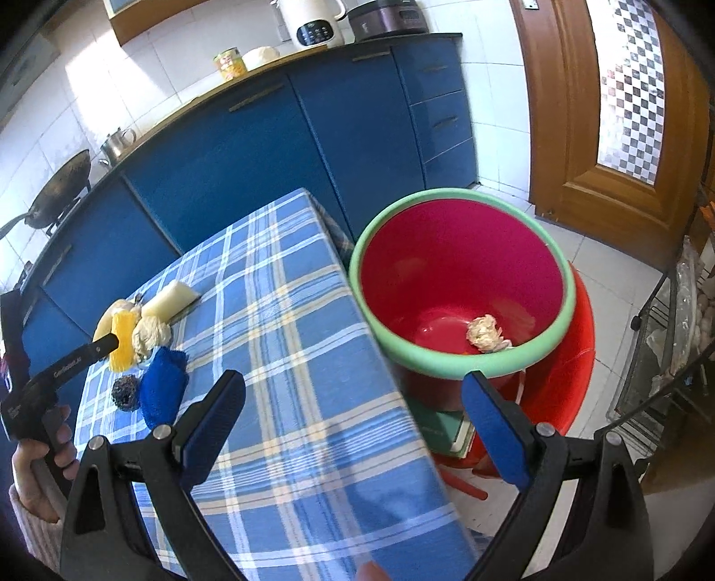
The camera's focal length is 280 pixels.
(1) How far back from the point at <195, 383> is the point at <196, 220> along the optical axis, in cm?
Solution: 34.4
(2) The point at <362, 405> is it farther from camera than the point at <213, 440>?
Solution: Yes.
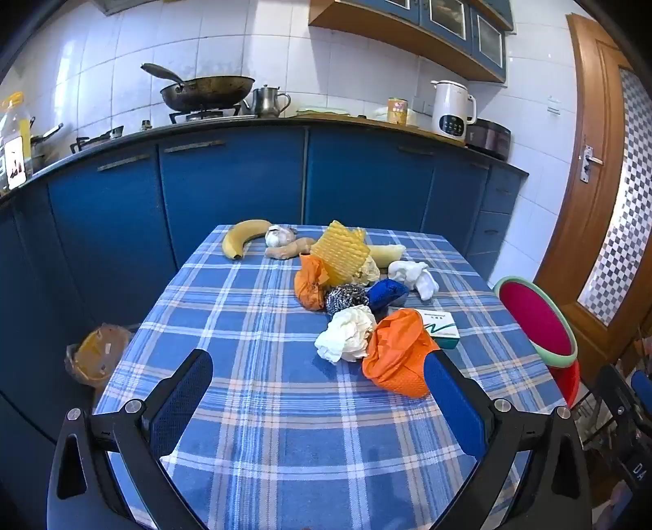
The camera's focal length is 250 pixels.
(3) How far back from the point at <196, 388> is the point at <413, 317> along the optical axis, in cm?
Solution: 13.6
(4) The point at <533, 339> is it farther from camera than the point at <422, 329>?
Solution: Yes.
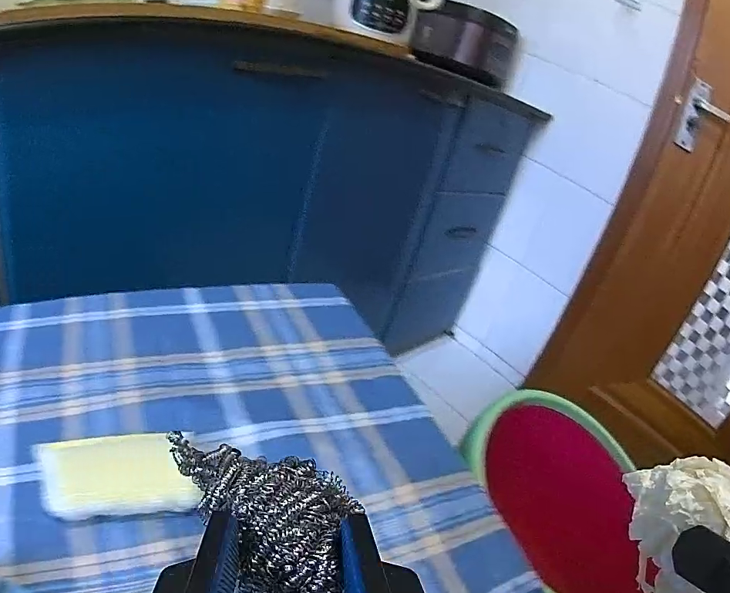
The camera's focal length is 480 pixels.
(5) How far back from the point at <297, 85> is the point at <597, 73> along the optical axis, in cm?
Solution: 43.8
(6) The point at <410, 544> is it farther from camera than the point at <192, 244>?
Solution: No.
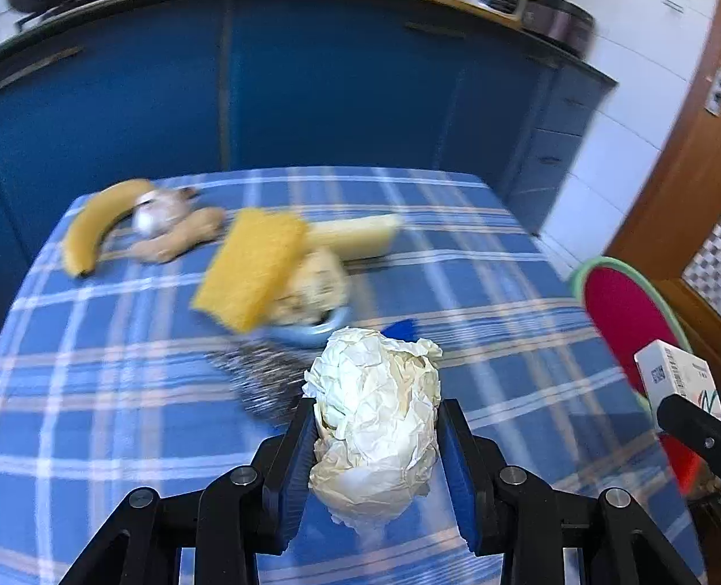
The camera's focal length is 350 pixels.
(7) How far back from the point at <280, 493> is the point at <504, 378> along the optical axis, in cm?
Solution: 16.5
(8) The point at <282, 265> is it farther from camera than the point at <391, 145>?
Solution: No.
